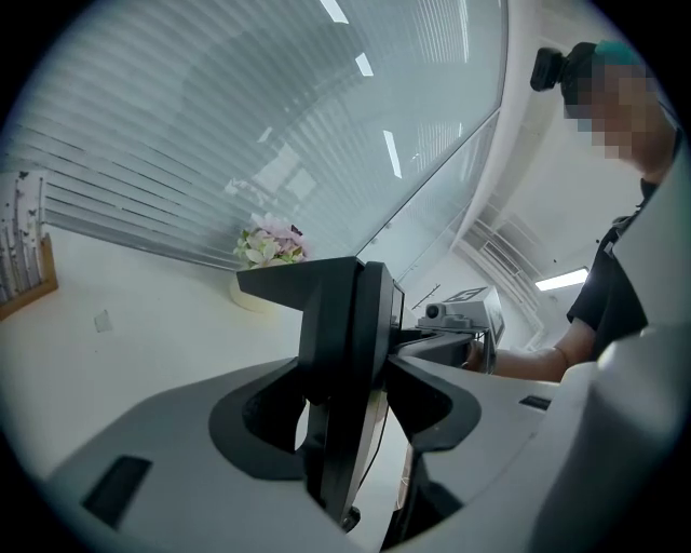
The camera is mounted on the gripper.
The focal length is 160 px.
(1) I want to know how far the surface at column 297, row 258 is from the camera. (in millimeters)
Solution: ~346 millimeters
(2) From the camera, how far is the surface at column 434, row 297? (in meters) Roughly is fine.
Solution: ~3.31 meters
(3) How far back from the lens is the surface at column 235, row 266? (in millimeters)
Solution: ~383 millimeters
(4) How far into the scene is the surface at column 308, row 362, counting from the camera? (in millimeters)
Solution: ~93 millimeters
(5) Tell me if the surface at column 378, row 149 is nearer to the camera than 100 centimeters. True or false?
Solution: True
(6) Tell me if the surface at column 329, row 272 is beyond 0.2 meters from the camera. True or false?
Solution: False
